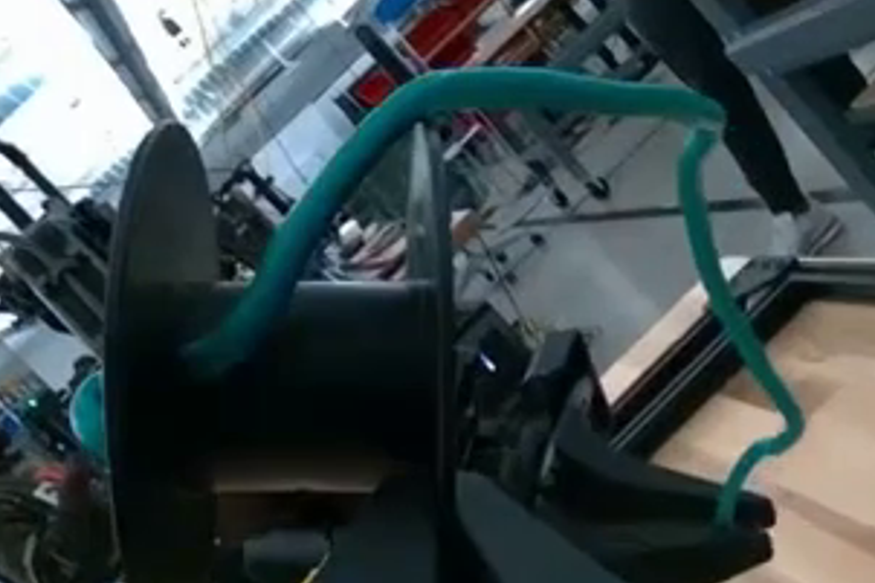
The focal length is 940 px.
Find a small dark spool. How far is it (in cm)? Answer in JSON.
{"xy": [323, 413], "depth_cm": 11.2}
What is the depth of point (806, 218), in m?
2.78
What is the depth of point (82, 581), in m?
2.53
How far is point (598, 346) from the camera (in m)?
3.17
